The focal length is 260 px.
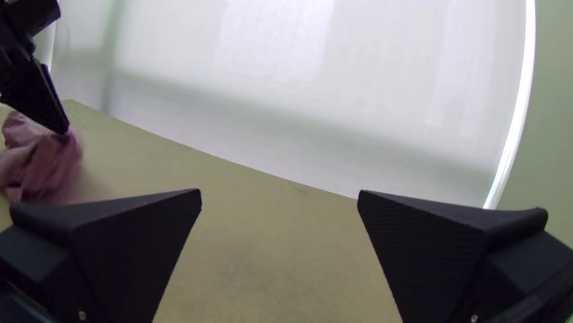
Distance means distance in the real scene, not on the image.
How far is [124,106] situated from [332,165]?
2.293 ft

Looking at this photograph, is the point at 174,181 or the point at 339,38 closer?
the point at 174,181

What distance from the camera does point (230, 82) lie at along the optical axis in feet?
2.106

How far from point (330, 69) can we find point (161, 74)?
497mm

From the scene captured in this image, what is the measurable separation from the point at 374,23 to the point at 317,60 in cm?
17.9

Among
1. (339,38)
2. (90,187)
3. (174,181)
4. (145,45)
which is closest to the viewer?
(90,187)

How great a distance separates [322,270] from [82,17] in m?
1.181

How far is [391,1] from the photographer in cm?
50.9

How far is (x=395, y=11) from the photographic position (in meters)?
0.514

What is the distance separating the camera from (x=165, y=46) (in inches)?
25.43

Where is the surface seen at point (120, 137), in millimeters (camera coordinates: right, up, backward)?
(-409, 48, -529)

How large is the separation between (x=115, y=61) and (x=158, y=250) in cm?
90.6

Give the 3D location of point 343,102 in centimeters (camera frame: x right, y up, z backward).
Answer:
(14.0, 14.3, -60.6)

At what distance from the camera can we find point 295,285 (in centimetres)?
26.8

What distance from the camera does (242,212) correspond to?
395 millimetres

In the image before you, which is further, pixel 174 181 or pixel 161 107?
pixel 161 107

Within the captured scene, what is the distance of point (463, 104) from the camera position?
547 mm

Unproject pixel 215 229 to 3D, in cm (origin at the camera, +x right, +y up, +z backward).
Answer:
(-9.7, -9.5, -33.3)

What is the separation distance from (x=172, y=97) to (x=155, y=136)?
145 millimetres

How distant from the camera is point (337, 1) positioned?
0.535m

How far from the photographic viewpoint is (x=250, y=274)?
26.9cm

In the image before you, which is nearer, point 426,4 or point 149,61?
point 426,4

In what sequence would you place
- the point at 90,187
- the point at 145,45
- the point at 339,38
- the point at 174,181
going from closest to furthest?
the point at 90,187 → the point at 174,181 → the point at 339,38 → the point at 145,45
